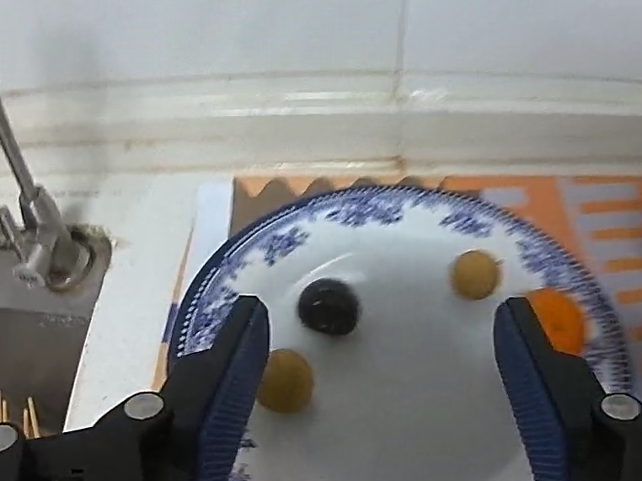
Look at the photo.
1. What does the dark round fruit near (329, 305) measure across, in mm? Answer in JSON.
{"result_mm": 29}
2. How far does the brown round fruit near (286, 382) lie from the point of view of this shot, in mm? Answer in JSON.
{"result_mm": 202}
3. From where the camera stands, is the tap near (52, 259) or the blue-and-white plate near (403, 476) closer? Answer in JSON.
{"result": "blue-and-white plate"}
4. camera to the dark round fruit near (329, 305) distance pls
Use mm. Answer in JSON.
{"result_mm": 233}
